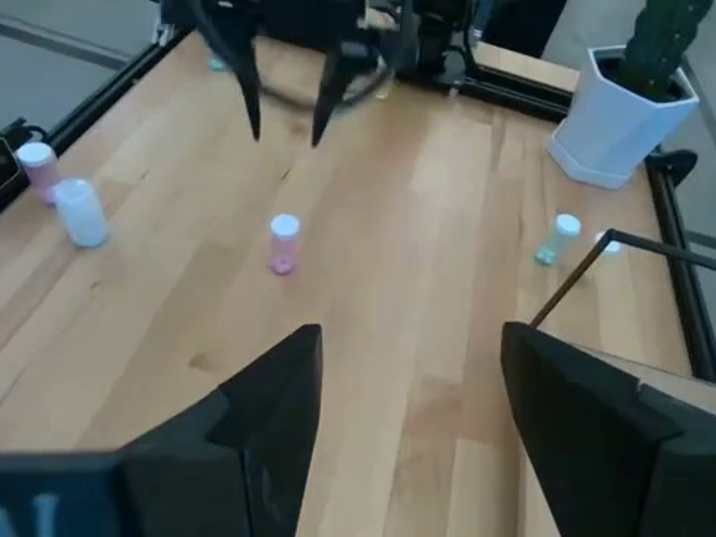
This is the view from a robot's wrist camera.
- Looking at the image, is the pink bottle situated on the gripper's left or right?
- Left.
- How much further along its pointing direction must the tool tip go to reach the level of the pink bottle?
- 328 mm.
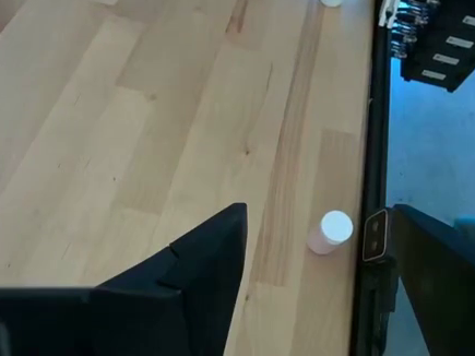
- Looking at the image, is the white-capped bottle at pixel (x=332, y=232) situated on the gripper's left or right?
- Right.
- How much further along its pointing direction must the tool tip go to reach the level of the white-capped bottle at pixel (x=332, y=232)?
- 154 mm.
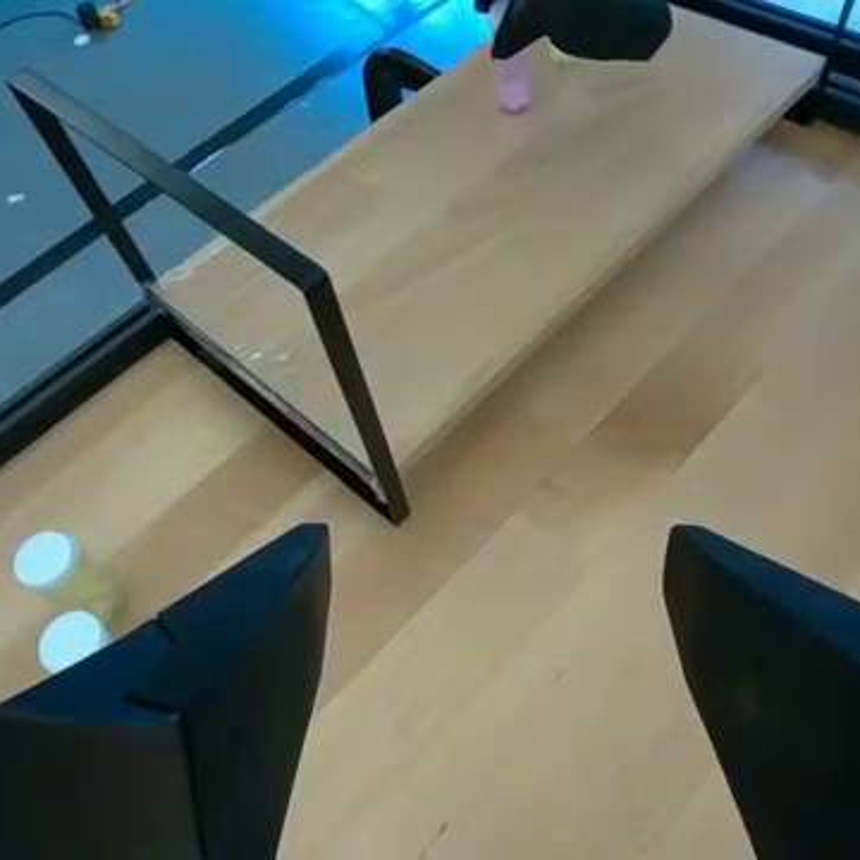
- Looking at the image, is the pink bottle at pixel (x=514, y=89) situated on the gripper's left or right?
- Right.
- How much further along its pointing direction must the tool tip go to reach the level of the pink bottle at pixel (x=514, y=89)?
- 435 mm.
